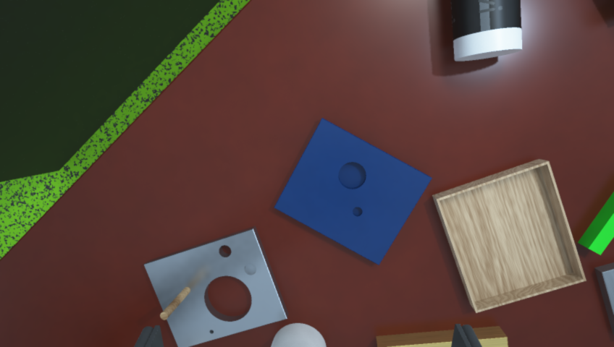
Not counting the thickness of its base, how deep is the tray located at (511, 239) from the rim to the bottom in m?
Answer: 0.015
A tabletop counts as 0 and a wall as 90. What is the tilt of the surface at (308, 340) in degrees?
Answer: 89
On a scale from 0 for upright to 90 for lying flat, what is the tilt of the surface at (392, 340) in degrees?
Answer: 0
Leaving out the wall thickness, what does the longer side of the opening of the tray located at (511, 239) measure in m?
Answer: 0.105
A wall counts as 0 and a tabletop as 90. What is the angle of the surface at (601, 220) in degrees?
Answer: 0
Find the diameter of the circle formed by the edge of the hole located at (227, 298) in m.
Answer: 0.047
